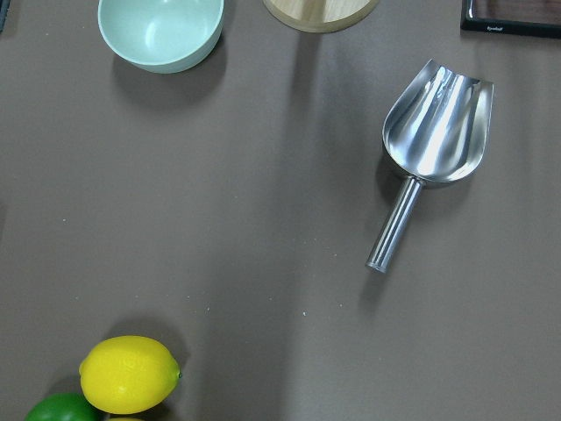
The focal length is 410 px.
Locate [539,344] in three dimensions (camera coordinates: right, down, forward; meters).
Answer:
(0.246, 0.129, 0.385)

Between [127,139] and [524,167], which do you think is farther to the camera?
[127,139]

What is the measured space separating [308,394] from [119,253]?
0.798ft

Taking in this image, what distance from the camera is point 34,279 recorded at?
437mm

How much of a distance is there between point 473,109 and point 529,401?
0.939ft

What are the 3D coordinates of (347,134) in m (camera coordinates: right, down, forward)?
(0.071, -0.081, 0.439)

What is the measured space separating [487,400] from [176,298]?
318 mm

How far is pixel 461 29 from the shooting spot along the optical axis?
17.74 inches

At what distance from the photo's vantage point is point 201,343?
41.1 centimetres

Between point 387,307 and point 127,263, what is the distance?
0.27 metres

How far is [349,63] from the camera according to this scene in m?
0.45

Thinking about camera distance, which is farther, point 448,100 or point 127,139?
point 127,139

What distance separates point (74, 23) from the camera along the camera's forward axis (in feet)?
1.62

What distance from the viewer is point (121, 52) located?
425 mm

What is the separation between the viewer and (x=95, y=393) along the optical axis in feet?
1.16

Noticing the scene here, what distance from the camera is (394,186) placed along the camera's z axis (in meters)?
0.42

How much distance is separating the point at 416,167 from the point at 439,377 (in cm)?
20.3

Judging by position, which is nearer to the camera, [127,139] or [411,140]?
[411,140]

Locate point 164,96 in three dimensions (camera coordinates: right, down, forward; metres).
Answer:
(-0.135, -0.130, 0.466)

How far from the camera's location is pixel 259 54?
0.47 m

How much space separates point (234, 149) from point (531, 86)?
326mm
